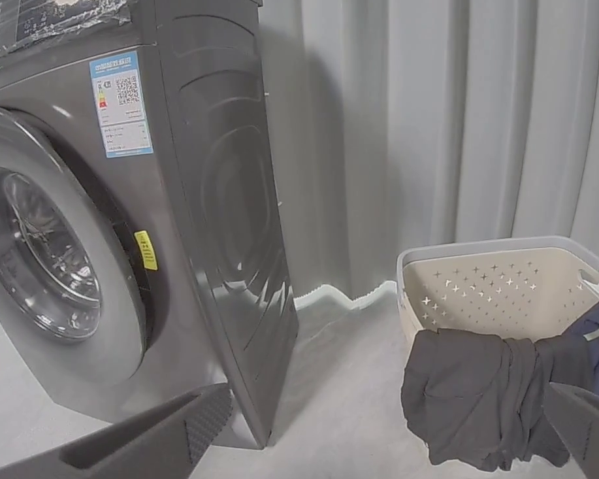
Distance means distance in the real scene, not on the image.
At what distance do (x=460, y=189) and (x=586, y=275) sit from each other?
46.2cm

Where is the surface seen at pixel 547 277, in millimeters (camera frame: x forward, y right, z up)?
(589, 511, -88)

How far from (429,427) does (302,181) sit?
2.262 feet

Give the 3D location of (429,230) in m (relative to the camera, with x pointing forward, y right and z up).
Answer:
(0.904, 0.360, 0.024)

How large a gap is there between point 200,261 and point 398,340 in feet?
2.046

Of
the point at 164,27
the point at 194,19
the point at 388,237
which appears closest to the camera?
the point at 164,27

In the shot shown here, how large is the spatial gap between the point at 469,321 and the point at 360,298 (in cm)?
42.3

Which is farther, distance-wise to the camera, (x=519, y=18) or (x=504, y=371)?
(x=519, y=18)

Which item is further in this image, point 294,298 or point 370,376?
point 294,298

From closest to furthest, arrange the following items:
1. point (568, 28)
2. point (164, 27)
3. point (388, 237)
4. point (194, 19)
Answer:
point (164, 27)
point (194, 19)
point (568, 28)
point (388, 237)

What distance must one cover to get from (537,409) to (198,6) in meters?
0.754

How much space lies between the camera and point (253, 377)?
0.616 metres

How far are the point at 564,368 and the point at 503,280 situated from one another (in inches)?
10.69

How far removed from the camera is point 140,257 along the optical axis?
44.3cm

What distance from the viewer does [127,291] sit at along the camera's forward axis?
0.416 m

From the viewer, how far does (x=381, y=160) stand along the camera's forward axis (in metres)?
0.899

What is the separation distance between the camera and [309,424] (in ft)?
2.298

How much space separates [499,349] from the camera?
368 millimetres

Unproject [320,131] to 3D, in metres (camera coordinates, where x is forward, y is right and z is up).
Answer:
(0.872, 0.049, 0.282)

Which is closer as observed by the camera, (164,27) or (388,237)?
(164,27)

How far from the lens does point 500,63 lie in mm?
666

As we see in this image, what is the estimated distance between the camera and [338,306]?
41.03 inches

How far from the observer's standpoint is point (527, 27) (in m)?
0.618
